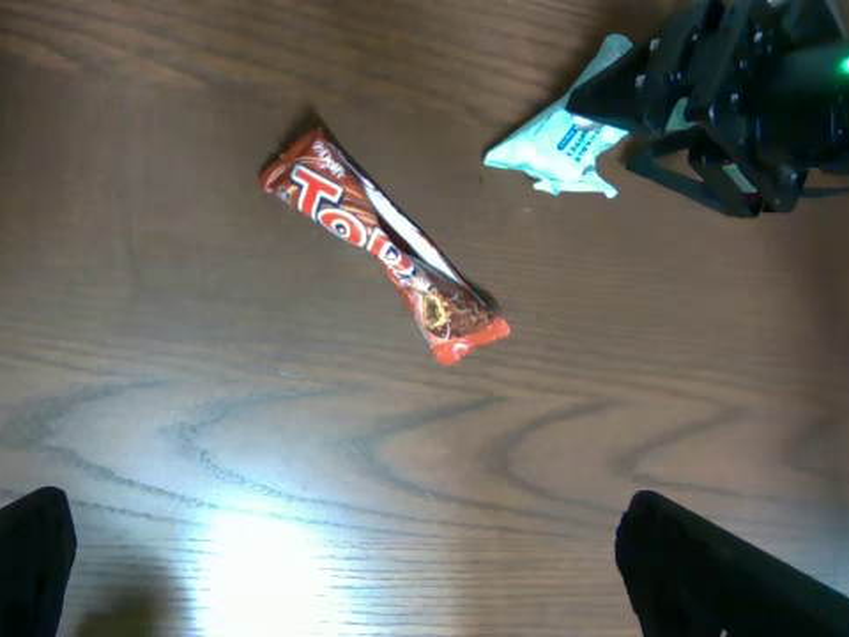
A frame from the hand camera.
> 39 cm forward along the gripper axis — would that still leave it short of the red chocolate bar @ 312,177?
No.
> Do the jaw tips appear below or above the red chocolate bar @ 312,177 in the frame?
Below.
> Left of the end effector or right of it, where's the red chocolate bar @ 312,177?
left
